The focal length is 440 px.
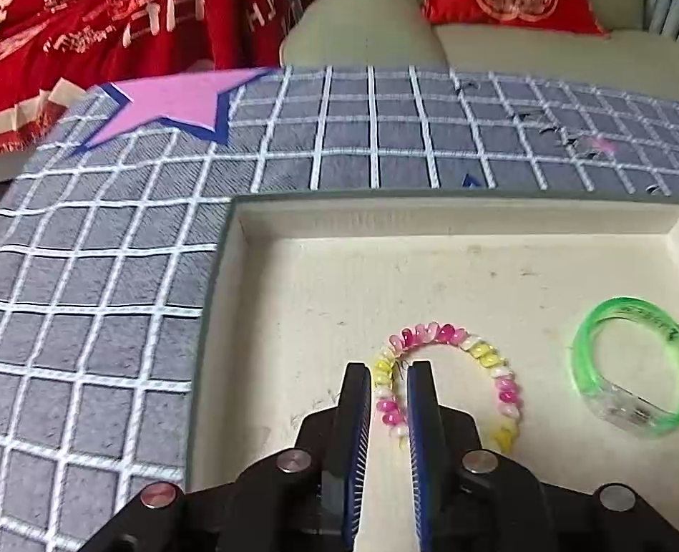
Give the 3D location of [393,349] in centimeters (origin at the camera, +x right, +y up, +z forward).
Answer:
(2.4, -3.3, 19.7)

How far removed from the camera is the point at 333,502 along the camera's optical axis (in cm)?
6.9

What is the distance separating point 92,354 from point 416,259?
0.600 feet

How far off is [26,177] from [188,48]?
49.9 centimetres

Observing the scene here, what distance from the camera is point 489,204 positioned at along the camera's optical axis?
22.8 cm

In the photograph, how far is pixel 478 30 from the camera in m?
0.73

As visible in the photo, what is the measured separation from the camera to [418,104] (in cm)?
34.0

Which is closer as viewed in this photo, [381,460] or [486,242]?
[381,460]

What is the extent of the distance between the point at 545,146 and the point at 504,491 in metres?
0.30

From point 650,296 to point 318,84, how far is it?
31.4 centimetres

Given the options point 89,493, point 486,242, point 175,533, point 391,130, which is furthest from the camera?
point 391,130

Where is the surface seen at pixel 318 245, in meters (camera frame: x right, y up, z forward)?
(-0.012, 0.017, 0.244)

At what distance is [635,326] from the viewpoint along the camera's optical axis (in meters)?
0.20

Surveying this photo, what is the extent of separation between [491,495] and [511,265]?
0.600 feet

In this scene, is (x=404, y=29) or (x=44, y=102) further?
(x=44, y=102)

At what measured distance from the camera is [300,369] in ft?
0.65

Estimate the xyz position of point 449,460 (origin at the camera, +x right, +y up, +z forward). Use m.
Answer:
(0.020, -0.036, 0.078)

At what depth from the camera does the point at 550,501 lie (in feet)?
0.21

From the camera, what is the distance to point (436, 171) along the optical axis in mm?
285

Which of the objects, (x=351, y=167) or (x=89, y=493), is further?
(x=351, y=167)

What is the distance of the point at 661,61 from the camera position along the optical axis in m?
0.66

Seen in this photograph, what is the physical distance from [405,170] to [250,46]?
558 millimetres

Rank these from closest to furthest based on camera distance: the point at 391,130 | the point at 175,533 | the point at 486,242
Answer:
1. the point at 175,533
2. the point at 486,242
3. the point at 391,130
